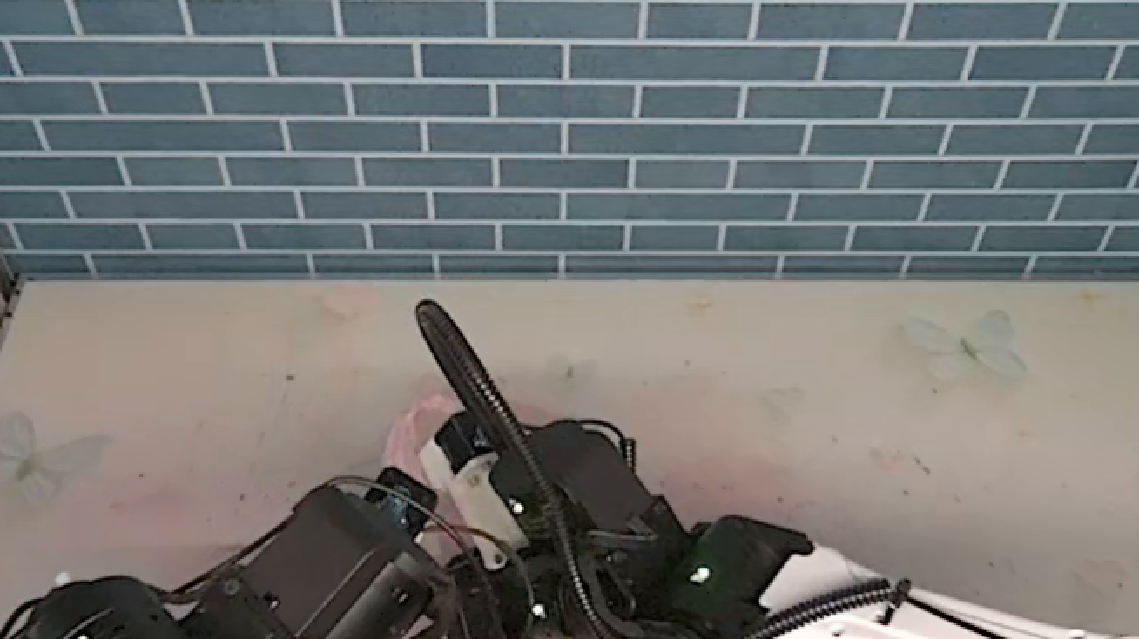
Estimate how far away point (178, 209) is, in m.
1.21
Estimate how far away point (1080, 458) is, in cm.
111.6
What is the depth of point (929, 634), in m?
0.55
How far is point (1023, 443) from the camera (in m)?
1.12
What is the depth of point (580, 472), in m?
0.63
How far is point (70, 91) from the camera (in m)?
1.11
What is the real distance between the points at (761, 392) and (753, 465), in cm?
7.7
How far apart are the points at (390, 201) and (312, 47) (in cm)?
17.7
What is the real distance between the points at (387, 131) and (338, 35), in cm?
10.4
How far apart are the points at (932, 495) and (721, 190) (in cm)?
33.7
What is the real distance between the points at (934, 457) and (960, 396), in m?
0.08
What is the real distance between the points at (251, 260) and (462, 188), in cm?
23.5
